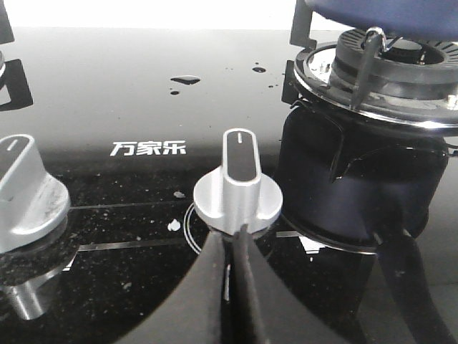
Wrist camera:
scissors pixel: Scissors not found.
